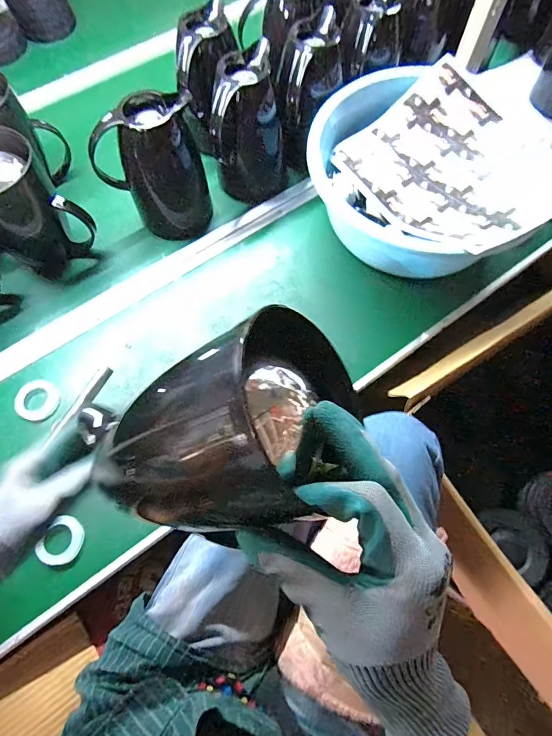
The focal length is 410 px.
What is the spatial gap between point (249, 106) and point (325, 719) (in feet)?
2.615

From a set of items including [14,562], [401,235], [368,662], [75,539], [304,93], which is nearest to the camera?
[368,662]

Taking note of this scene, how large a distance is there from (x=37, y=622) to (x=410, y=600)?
0.513 m

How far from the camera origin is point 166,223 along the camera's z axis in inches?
27.56

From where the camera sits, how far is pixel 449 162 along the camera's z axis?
66.3 cm

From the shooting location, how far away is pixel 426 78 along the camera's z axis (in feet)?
2.238

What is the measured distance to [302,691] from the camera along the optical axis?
0.419m

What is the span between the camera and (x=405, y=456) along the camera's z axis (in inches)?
16.94

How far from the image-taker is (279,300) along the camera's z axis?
67.6 cm

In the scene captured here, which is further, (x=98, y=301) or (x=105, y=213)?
(x=105, y=213)

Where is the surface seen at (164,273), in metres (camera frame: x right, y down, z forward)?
(-0.193, -0.163, 0.705)

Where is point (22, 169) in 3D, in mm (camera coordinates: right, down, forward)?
(-359, -281, 576)

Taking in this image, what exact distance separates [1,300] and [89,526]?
0.411m

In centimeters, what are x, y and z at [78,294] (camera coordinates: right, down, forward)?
(-33.4, -12.5, 69.1)

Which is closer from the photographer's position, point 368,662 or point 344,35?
point 368,662

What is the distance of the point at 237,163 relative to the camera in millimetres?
694

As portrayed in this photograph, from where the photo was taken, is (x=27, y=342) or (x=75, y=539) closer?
(x=75, y=539)

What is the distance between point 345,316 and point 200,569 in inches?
17.90

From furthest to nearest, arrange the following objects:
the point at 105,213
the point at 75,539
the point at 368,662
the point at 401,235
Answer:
the point at 105,213
the point at 401,235
the point at 75,539
the point at 368,662

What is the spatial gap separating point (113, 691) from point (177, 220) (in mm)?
651

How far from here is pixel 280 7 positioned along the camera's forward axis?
693 millimetres

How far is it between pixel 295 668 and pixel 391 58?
936 millimetres

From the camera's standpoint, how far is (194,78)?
2.136 feet
